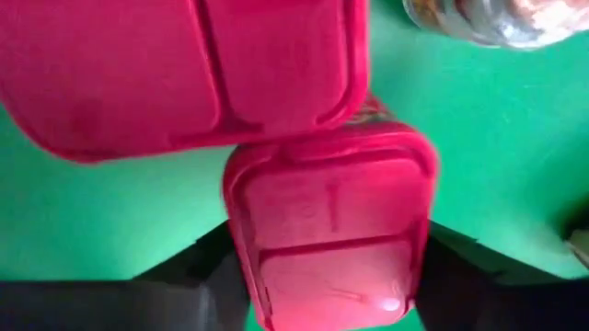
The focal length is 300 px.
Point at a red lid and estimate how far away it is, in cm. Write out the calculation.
Location: (328, 191)
Opposite edges: (235, 244), (428, 216)
Apparent size = √((428 - 235)² + (244 - 216)²) = 195 px
Physical size ≈ 4.7 cm
Distance from the camera = focal length · physical size / apparent size = 300 · 4.7 / 195 = 7.2 cm
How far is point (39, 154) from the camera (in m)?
0.149
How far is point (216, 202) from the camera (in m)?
0.167
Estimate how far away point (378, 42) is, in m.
0.129
